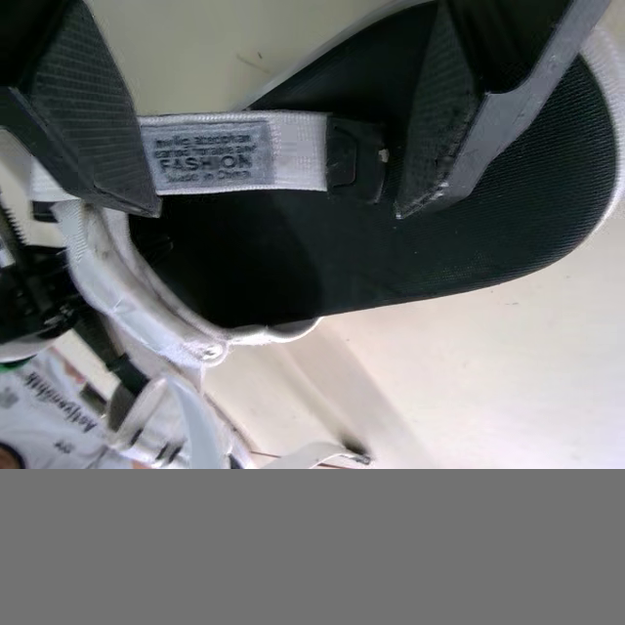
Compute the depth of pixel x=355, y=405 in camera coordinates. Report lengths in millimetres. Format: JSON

{"estimate_mm": 255}

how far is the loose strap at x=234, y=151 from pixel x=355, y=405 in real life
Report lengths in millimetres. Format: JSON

{"estimate_mm": 209}

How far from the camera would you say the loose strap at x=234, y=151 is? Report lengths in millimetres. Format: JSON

{"estimate_mm": 105}

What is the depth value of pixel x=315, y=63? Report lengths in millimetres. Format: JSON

{"estimate_mm": 102}

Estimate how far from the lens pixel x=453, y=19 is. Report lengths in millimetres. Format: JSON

{"estimate_mm": 64}

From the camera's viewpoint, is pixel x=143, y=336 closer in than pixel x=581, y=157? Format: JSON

{"estimate": false}

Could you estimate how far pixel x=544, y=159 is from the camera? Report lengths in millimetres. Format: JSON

{"estimate_mm": 85}

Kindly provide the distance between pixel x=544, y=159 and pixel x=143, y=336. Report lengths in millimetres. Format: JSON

{"estimate_mm": 129}

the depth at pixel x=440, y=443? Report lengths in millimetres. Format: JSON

{"estimate_mm": 231}

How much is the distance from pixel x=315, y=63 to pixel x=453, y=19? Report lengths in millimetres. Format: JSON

{"estimate_mm": 45}

